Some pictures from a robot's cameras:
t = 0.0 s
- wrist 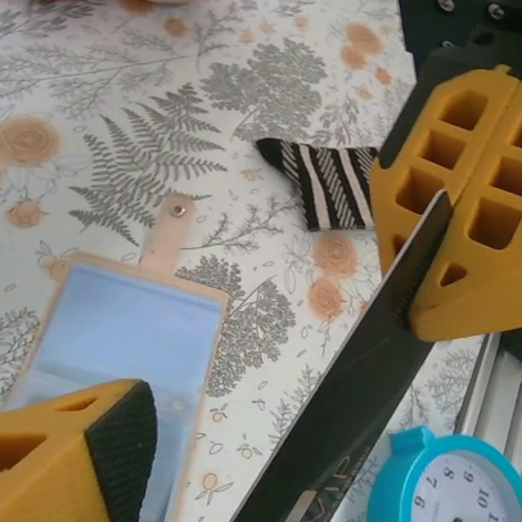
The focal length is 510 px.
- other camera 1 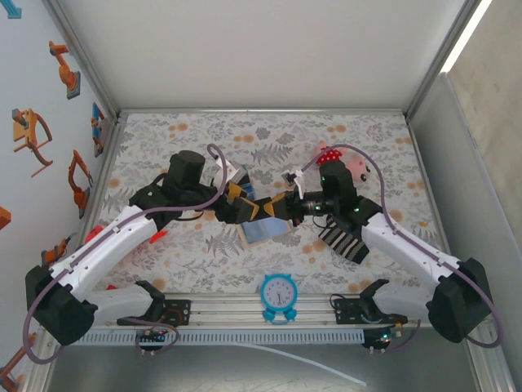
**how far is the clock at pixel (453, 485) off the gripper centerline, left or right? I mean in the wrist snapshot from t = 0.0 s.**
right by 77 mm

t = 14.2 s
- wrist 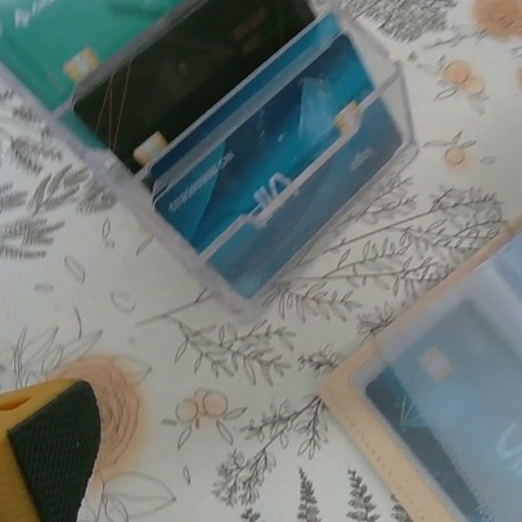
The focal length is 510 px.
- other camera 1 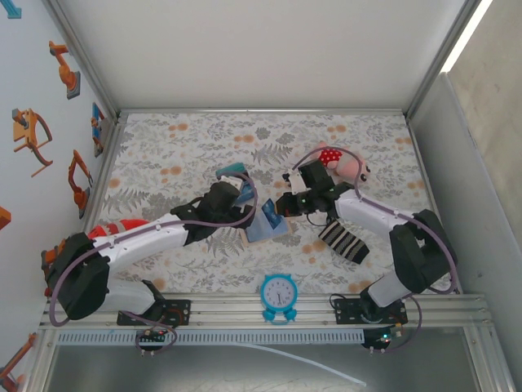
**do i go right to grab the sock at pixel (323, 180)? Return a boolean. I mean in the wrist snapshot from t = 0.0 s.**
false

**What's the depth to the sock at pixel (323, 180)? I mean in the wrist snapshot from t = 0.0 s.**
421 mm

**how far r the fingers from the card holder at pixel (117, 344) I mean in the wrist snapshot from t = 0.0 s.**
243 mm

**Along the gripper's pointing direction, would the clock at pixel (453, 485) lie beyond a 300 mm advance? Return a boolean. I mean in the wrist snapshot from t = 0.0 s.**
false

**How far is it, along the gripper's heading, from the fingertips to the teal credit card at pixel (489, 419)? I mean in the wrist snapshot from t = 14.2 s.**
65 mm

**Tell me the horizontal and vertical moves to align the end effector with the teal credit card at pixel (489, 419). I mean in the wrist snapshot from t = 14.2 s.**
right by 56 mm, down by 75 mm

